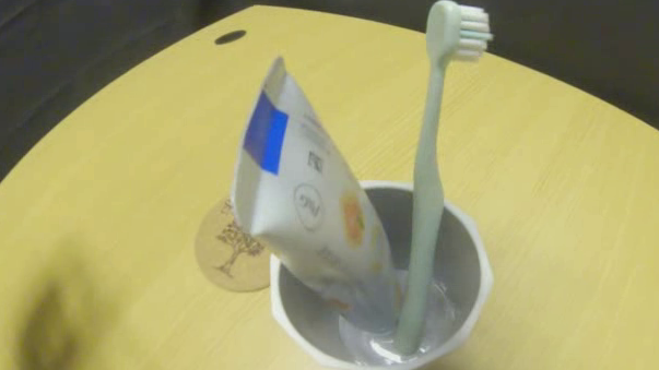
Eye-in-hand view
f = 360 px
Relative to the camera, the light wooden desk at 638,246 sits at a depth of 17.9 centimetres.
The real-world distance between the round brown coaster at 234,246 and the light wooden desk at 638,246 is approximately 30.4 centimetres.
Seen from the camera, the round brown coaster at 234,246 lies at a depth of 24.8 centimetres.
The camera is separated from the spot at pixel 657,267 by 16.3 centimetres.
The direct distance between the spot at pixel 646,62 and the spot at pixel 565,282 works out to 37.7 centimetres.
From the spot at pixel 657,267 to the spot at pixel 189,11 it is 113.0 centimetres.
